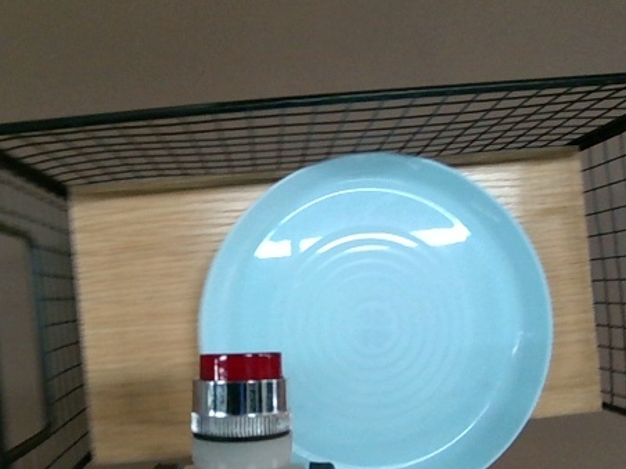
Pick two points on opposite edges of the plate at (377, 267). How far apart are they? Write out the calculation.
True size ≈ 17.9 cm
Edges: (272, 187), (503, 452)
Size in pixels = √((503 − 272)² + (452 − 187)²) = 352 px
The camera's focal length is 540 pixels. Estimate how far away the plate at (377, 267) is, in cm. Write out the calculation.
Distance = focal length × true size ÷ size in pixels = 540 × 17.9 ÷ 352 = 27.5 cm
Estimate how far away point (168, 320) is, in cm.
28.6
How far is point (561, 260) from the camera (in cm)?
29.7
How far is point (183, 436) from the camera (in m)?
0.287
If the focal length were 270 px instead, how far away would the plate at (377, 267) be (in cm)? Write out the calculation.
Distance = focal length × true size ÷ size in pixels = 270 × 17.9 ÷ 352 = 13.7 cm
